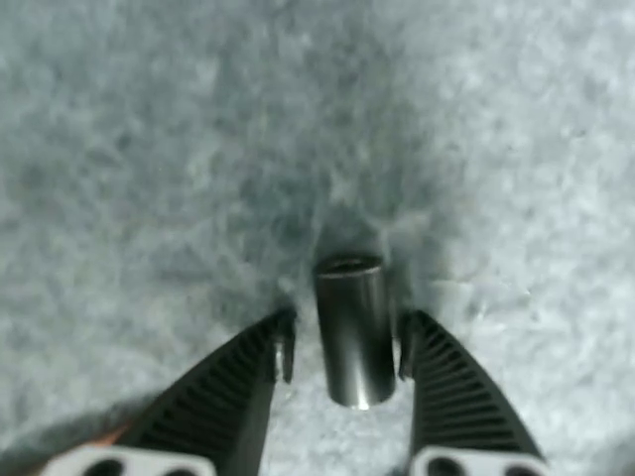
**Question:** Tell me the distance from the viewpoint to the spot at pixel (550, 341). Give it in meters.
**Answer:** about 0.103 meters

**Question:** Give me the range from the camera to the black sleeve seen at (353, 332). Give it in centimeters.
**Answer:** about 9.5 centimeters

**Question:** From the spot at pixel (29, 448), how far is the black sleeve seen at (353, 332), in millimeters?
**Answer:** about 76 millimeters

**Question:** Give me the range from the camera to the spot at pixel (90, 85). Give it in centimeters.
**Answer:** about 8.3 centimeters

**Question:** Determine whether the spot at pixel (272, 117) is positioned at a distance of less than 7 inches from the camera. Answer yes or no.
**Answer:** yes

